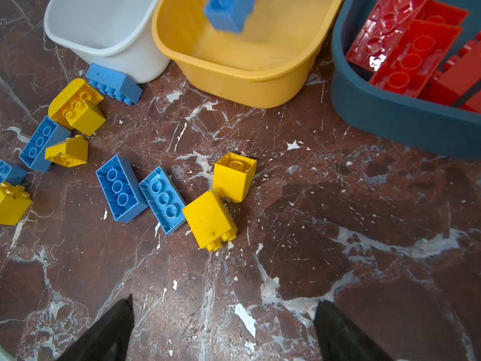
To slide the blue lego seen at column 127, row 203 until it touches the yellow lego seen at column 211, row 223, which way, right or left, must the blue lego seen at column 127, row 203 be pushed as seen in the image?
right
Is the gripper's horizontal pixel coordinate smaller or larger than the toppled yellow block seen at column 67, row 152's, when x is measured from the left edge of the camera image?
larger
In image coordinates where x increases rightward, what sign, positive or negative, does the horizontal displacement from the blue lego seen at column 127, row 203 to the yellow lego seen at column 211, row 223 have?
positive
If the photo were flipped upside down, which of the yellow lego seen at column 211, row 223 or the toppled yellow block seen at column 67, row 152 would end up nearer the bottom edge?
the toppled yellow block
